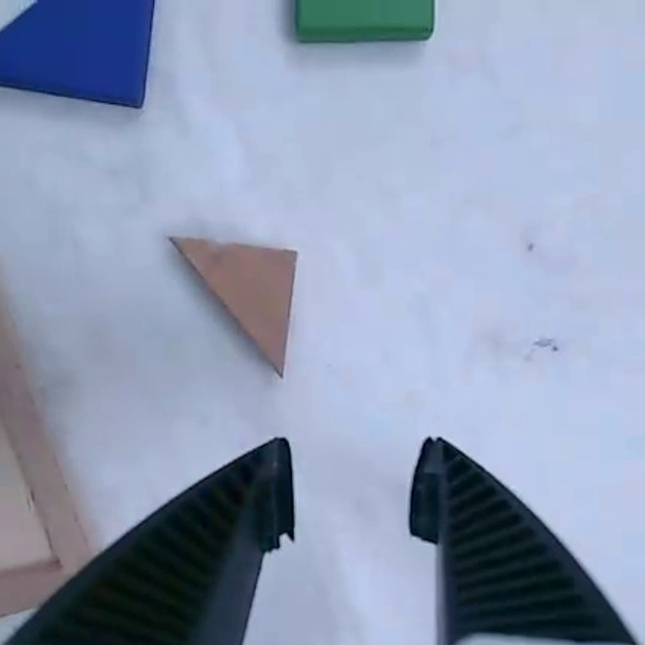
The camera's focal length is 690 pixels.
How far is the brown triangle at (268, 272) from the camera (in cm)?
19.3
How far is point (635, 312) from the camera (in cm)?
19.9
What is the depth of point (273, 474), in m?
0.120
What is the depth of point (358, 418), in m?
0.202
